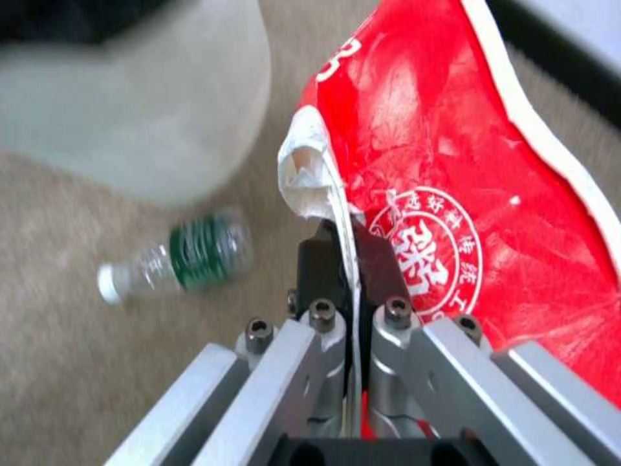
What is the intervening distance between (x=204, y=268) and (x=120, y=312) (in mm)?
135

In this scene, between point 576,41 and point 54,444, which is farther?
point 576,41

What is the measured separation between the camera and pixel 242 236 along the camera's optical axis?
36.8cm

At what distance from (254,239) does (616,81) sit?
505 millimetres

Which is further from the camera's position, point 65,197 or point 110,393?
point 65,197

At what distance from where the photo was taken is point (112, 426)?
0.35 meters

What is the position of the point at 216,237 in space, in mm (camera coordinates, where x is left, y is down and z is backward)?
(107, 5, -356)

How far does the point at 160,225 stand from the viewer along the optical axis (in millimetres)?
426

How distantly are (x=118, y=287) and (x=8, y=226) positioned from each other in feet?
0.74

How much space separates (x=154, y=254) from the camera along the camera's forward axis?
0.36 m

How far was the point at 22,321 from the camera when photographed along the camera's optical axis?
396 mm

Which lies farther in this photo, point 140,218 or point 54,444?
point 140,218

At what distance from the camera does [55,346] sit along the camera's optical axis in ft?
1.26

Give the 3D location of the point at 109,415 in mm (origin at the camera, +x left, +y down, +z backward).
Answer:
(229, 157, -355)

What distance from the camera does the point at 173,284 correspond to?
362mm

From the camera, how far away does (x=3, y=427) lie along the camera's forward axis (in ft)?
1.17

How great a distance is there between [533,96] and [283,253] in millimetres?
422

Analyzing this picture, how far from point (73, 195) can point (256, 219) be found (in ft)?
0.89

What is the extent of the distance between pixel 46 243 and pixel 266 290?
315 mm

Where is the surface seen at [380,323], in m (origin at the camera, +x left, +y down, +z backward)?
(-0.020, 0.020, -0.092)

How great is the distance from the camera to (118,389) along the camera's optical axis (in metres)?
0.36
